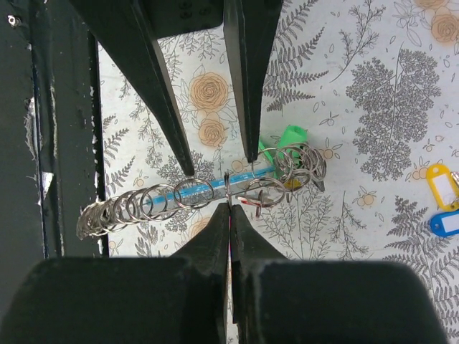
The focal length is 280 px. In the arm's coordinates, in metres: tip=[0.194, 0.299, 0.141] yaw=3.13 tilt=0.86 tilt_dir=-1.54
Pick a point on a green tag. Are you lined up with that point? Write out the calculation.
Green tag: pixel (290, 136)
Going straight down, the gripper lands at: (239, 191)
Offset right in the picture ~ 0.048 m
Offset up in the picture ~ 0.053 m
Picture right, in the arm's axes = (cos(yaw), sin(yaw)) = (cos(3.13), sin(3.13)) = (-1.000, 0.012)
Picture up, in the arm's axes = (-sin(yaw), cos(yaw)) = (-0.012, -1.000)
Move = offset right * picture right + offset up * picture up = 0.048 * (-1.000, 0.012) + 0.053 * (-0.012, -1.000) = (-0.049, -0.052) m
Target = tip + move = (0.194, 0.299) + (-0.049, -0.052) = (0.145, 0.247) m
Length of the move = sqrt((-0.049)**2 + (-0.052)**2) = 0.071 m
Lined up (within 0.02 m)? 0.071 >= 0.02, so no
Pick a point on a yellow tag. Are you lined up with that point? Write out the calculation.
Yellow tag: pixel (441, 185)
Going straight down, the gripper lands at: (239, 191)
Offset right in the picture ~ 0.199 m
Offset up in the picture ~ 0.007 m
Picture right, in the arm's axes = (cos(yaw), sin(yaw)) = (cos(3.13), sin(3.13)) = (-1.000, 0.012)
Picture up, in the arm's axes = (-sin(yaw), cos(yaw)) = (-0.012, -1.000)
Move = offset right * picture right + offset up * picture up = 0.199 * (-1.000, 0.012) + 0.007 * (-0.012, -1.000) = (-0.199, -0.005) m
Target = tip + move = (0.194, 0.299) + (-0.199, -0.005) = (-0.005, 0.294) m
Length of the move = sqrt((-0.199)**2 + (-0.005)**2) = 0.199 m
Lined up (within 0.02 m)? 0.199 >= 0.02, so no
